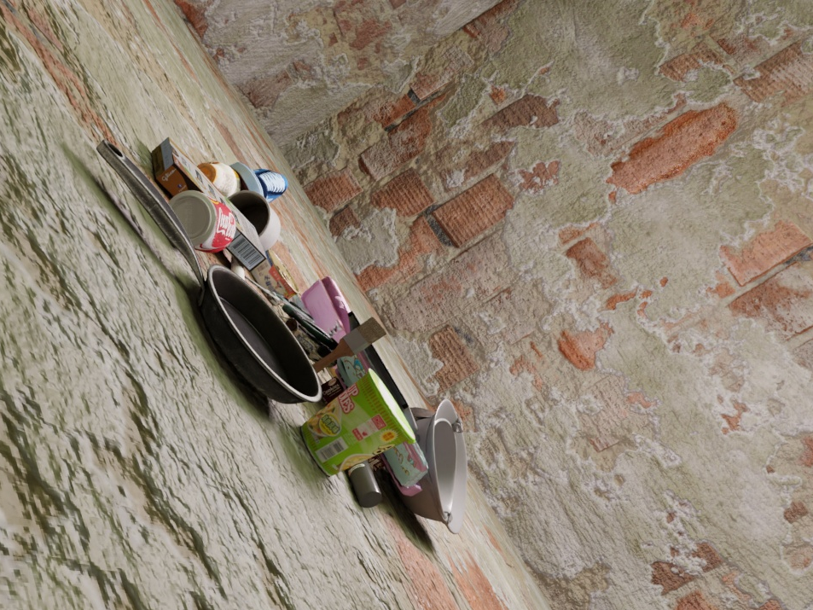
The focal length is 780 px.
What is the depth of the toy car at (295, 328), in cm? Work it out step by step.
Endpoints: (284, 322), (333, 364)
Physical size ≈ 9.8 cm
Apparent size = √((333 - 284)² + (364 - 322)²) = 65 px
Depth = focal length × physical size / apparent size = 780 × 9.8 / 65 = 117.6 cm
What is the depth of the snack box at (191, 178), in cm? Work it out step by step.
Endpoints: (152, 150), (263, 261)
Physical size ≈ 21.3 cm
Apparent size = √((263 - 152)² + (261 - 150)²) = 157 px
Depth = focal length × physical size / apparent size = 780 × 21.3 / 157 = 105.8 cm
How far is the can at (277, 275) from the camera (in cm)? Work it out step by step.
Endpoints: (265, 258), (298, 296)
Physical size ≈ 7.9 cm
Apparent size = √((298 - 265)² + (296 - 258)²) = 50 px
Depth = focal length × physical size / apparent size = 780 × 7.9 / 50 = 123.2 cm
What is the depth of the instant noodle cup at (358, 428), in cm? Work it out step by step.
Endpoints: (313, 458), (396, 402)
Physical size ≈ 11.8 cm
Apparent size = √((396 - 313)² + (458 - 402)²) = 100 px
Depth = focal length × physical size / apparent size = 780 × 11.8 / 100 = 92.0 cm
